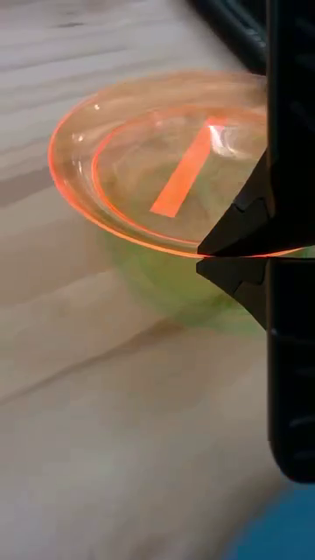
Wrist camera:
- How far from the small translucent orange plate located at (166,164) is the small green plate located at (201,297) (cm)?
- About 10.9 cm.
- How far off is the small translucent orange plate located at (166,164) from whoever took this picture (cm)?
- About 21.7 cm.
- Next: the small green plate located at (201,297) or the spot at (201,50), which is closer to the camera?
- The small green plate located at (201,297).
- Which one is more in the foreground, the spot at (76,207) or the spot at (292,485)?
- The spot at (292,485).
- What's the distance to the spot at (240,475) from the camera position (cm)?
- About 14.2 cm.
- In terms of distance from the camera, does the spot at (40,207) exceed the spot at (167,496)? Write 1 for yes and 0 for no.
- 1
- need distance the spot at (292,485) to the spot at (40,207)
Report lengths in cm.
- About 22.5 cm.
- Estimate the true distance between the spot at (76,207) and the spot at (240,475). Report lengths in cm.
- About 19.0 cm.
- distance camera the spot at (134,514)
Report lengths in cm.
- About 13.3 cm.
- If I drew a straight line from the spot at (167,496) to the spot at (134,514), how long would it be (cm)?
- About 1.7 cm.
